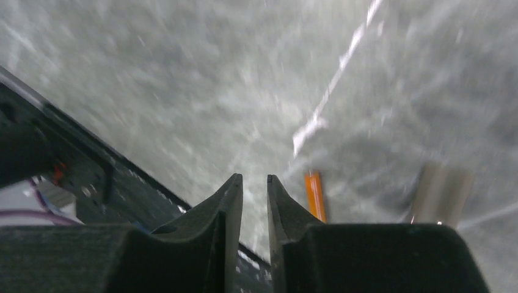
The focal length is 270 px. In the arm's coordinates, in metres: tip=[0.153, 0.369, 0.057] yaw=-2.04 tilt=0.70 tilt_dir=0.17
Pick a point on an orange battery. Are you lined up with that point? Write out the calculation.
Orange battery: at (311, 177)
Spot straight below the gripper: (284, 153)
Error right in the image ≈ 0.021 m
Error up in the image ≈ -0.014 m
Image right, in the arm's axes = (cos(yaw), sin(yaw)) = (cos(-2.04), sin(-2.04)) = (-0.452, -0.892)
Image up, in the arm's axes = (-sin(yaw), cos(yaw)) = (0.892, -0.452)
Move = error right × image right + error up × image up = 0.021 × (-0.452, -0.892) + (-0.014) × (0.892, -0.452) = (-0.022, -0.012) m
New position = tip + move = (0.153, 0.369) + (-0.022, -0.012) = (0.131, 0.357) m
Distance to move = √((-0.022)² + (-0.012)²) = 0.025 m
Lined up (within 0.02 m)? 0.025 ≥ 0.02, so no
